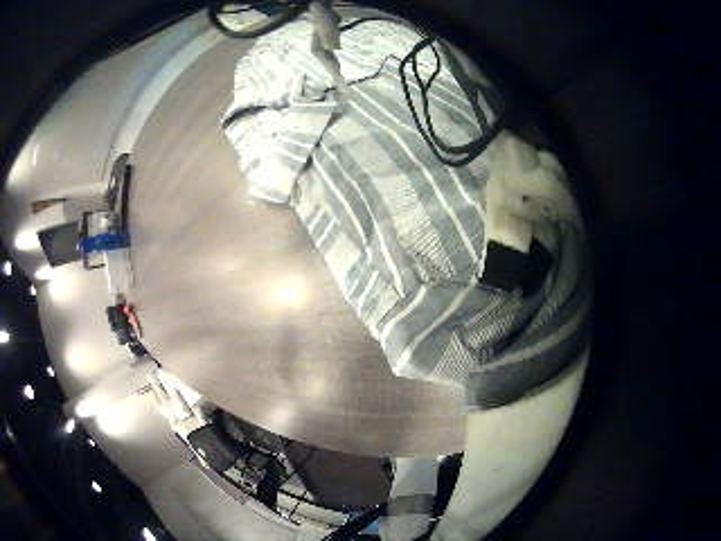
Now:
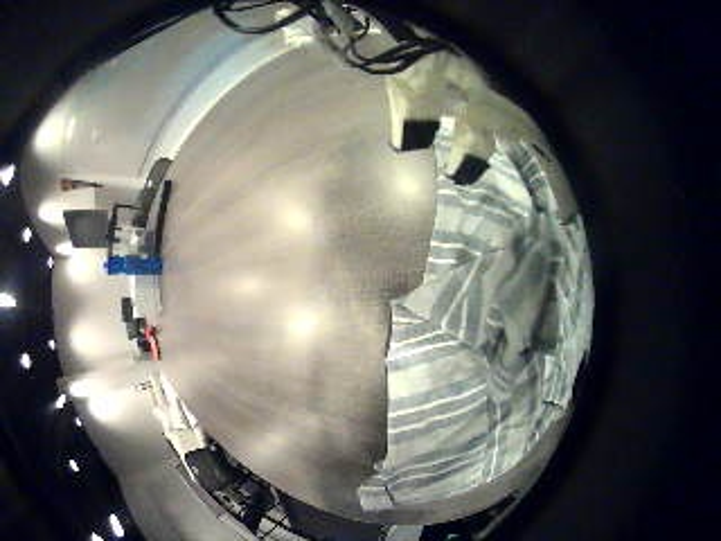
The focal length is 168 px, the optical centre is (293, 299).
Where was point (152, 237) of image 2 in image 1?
[118, 218]
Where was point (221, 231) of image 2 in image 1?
[166, 173]
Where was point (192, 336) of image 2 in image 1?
[154, 279]
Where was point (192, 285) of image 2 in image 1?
[149, 230]
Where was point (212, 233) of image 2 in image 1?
[160, 179]
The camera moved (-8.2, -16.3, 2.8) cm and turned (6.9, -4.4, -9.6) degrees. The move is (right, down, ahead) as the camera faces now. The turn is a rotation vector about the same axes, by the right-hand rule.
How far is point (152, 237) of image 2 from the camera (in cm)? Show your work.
In image 1: (118, 218)
Lens distortion: too large to triangulate
Depth ≈ 53.8 cm
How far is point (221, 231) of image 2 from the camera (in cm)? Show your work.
In image 1: (166, 173)
Lens distortion: too large to triangulate
Depth ≈ 27.9 cm
